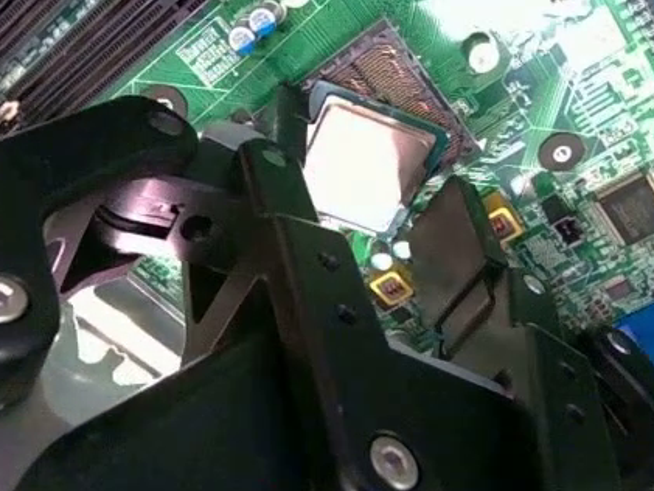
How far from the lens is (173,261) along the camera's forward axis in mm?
190

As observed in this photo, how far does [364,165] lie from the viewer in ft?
0.531

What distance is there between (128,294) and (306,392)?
124 millimetres

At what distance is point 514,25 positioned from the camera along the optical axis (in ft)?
0.469

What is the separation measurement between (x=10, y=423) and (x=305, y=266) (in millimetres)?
41

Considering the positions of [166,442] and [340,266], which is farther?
[340,266]

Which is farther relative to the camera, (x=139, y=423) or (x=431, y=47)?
(x=431, y=47)

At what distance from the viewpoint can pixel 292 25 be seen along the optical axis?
0.144 m

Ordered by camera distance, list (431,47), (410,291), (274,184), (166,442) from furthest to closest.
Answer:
(410,291) → (431,47) → (274,184) → (166,442)

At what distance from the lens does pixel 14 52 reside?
144 mm

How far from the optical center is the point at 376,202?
169 millimetres

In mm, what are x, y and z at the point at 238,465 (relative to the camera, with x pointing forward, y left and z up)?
(66, 9, -23)

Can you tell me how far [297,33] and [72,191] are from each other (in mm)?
79

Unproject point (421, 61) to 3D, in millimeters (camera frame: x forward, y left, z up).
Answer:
(149, -23, 45)

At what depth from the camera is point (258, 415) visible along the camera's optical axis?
0.072 meters

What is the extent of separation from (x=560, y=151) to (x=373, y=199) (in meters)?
0.051

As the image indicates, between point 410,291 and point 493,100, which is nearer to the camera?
point 493,100

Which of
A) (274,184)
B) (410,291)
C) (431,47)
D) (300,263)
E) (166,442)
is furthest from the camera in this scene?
(410,291)

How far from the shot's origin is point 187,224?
0.373ft

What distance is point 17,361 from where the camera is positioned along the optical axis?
0.065 metres

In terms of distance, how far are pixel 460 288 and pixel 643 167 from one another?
76mm

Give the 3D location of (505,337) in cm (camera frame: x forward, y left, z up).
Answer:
(10.8, -3.1, -1.6)
